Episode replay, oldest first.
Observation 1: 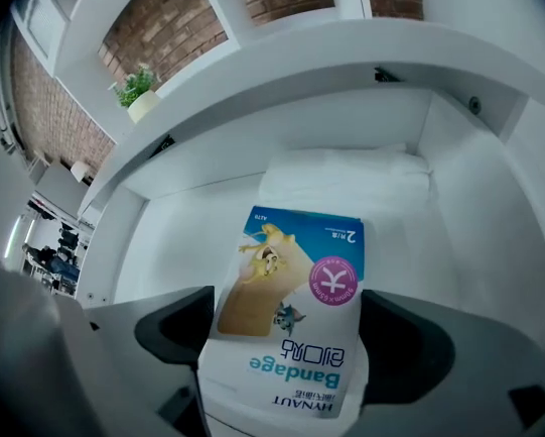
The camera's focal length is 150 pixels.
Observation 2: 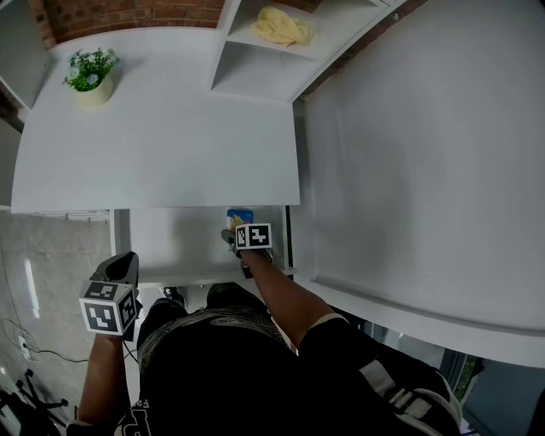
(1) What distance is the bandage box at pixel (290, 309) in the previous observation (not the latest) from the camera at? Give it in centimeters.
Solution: ~8.7 centimeters
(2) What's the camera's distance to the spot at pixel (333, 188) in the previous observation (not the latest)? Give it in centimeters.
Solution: ~13.6 centimeters
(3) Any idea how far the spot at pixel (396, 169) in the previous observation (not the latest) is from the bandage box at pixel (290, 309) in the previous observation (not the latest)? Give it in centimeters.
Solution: ~15.0 centimeters
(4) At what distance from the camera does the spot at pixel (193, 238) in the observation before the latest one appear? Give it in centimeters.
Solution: ~19.4 centimeters
